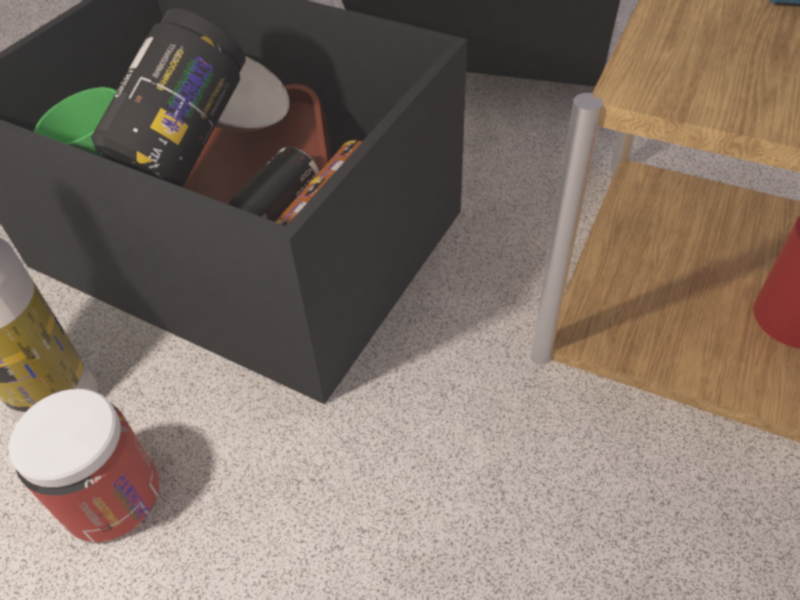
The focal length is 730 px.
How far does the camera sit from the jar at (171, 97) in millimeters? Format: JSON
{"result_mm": 612}
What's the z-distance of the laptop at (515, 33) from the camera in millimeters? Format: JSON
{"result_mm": 920}
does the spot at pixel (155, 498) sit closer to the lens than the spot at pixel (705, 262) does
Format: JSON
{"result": true}
